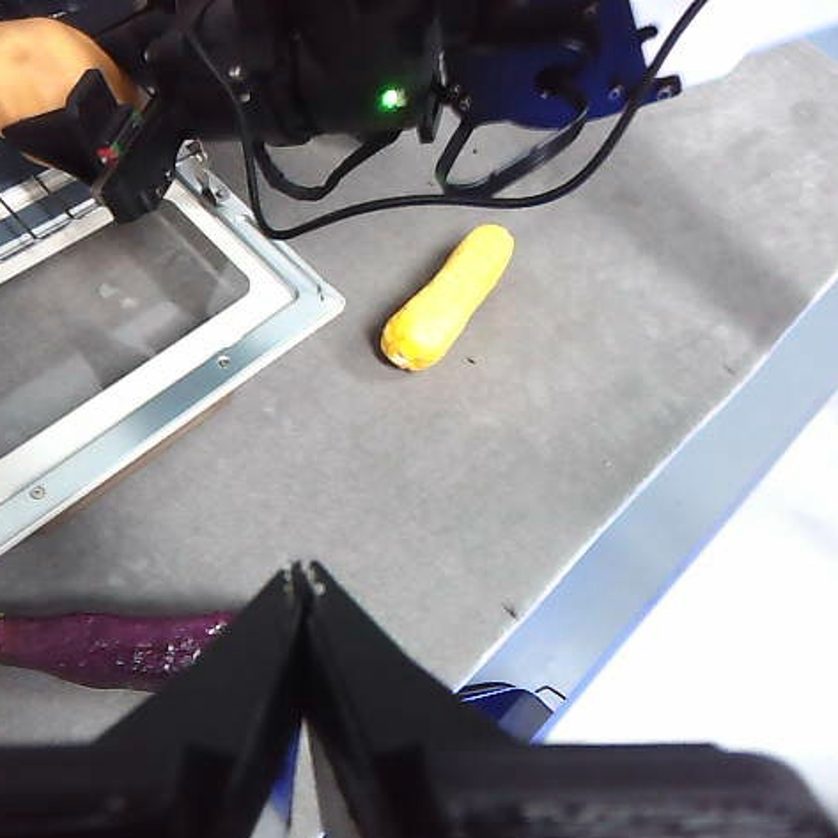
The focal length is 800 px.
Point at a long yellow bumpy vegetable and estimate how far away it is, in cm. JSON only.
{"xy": [427, 323], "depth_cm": 49.1}
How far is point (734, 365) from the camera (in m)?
0.555
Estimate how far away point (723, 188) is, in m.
0.633
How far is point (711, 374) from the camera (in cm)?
54.9
